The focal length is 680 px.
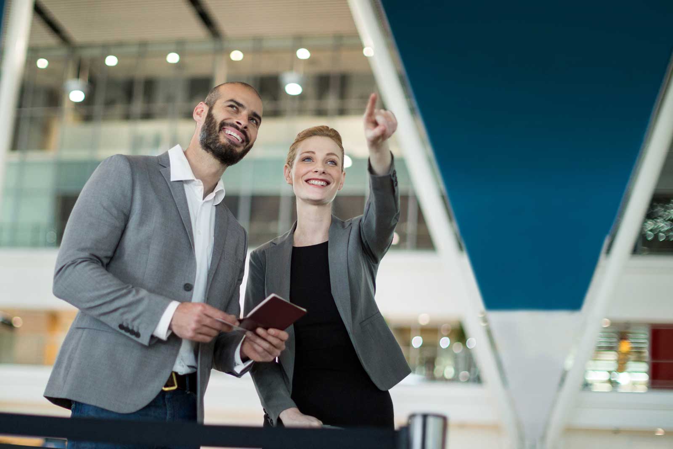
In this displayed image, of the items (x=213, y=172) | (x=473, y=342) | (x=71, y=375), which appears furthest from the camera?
(x=473, y=342)

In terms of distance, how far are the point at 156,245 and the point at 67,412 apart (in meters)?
14.2

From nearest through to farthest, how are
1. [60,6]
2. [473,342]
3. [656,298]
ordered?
[473,342], [656,298], [60,6]

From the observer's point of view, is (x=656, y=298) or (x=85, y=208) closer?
(x=85, y=208)

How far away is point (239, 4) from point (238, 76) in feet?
9.30

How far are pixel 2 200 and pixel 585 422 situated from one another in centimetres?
1858

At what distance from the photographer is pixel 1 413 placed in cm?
223

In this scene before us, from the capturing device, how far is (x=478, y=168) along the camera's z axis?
11008 mm

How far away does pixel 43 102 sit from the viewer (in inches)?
924

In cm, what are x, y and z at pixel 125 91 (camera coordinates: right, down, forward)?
(-715, -449, 2305)

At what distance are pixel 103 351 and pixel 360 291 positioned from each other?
3.74 ft

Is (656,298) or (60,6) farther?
(60,6)

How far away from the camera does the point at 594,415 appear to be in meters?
15.0

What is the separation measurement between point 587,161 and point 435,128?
7.74 ft

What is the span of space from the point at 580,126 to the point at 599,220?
158cm

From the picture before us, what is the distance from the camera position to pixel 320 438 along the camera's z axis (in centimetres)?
208

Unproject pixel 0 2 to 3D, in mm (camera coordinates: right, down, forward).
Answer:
(-5143, -3397, 10398)

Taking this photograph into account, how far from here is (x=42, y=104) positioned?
23.4 metres

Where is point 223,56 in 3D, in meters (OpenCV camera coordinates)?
(-3.72, -5.54, 22.41)

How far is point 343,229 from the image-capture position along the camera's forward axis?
3260 millimetres

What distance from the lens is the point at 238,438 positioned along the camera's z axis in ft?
6.87

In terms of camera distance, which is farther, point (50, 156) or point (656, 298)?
point (50, 156)

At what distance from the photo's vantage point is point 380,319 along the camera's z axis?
10.5 feet
